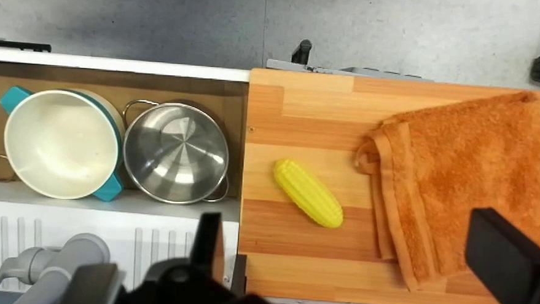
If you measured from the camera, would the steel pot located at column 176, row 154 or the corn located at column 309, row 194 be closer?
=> corn
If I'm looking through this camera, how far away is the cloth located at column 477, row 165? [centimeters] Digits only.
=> 45.7
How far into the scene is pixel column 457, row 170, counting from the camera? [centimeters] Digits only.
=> 45.8
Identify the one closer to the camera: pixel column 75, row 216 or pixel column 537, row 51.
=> pixel column 75, row 216
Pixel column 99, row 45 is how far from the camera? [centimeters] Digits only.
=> 103.2
